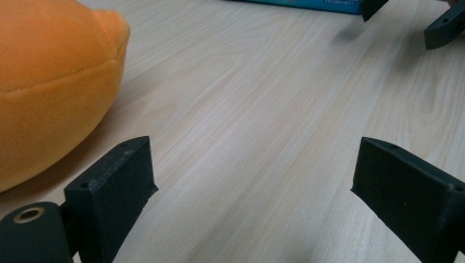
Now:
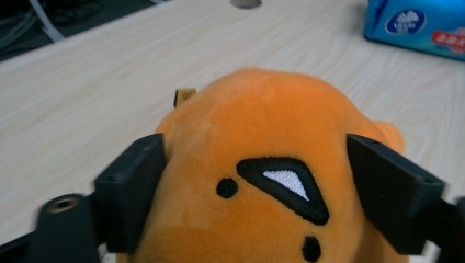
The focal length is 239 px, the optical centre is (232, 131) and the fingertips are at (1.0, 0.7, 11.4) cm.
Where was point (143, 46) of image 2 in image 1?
out of view
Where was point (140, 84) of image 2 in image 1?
out of view
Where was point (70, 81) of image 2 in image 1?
out of view
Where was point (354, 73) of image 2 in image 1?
[196, 23]
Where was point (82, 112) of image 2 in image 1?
out of view
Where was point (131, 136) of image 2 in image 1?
out of view
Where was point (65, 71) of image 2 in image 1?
out of view
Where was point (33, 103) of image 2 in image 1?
out of view
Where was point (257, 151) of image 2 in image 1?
out of view
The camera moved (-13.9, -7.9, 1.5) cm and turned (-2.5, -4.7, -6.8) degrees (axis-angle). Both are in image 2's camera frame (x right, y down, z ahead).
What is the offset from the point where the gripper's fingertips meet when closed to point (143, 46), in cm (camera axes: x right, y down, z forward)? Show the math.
In image 1: out of view, so can't triangulate
Estimated depth ≈ 28.7 cm
Right of the camera = (x − centre x) × depth ÷ focal length = (143 − 232) × 28.7 ÷ 239 = -10.7 cm
Down from the camera = (y − centre y) × depth ÷ focal length = (46 − 131) × 28.7 ÷ 239 = -10.2 cm
Offset = (right, down, depth) − fingertips = (-10.7, -10.2, 28.7) − (1.0, 0.7, 11.4) = (-11.7, -10.9, 17.3) cm
If I closed now, would that point be between the fingertips? no
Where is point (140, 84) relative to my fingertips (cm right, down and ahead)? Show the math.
In image 1: out of view, so can't triangulate
Estimated depth ≈ 24.4 cm
Right of the camera = (x − centre x) × depth ÷ focal length = (140 − 232) × 24.4 ÷ 239 = -9.4 cm
Down from the camera = (y − centre y) × depth ÷ focal length = (84 − 131) × 24.4 ÷ 239 = -4.8 cm
Offset = (right, down, depth) − fingertips = (-9.4, -4.8, 24.4) − (1.0, 0.7, 11.4) = (-10.4, -5.5, 13.0) cm
If I closed now, would that point be between the fingertips? no
